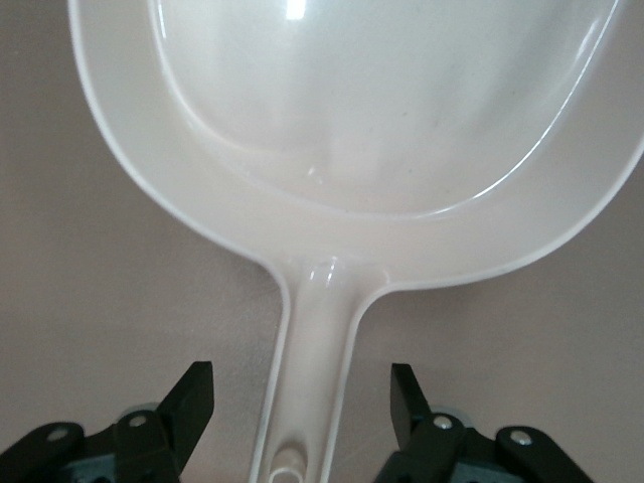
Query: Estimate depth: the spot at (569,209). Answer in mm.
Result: 152 millimetres
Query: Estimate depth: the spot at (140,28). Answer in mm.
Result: 165 millimetres
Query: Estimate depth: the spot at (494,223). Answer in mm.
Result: 174 millimetres
